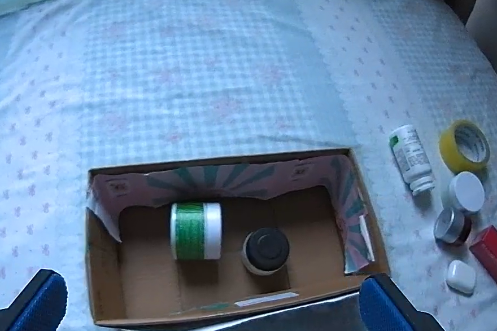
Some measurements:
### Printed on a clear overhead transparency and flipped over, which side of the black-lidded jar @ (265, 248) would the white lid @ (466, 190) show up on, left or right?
left

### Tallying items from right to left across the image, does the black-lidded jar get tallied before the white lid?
no

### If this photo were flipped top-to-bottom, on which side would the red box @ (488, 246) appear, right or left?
right

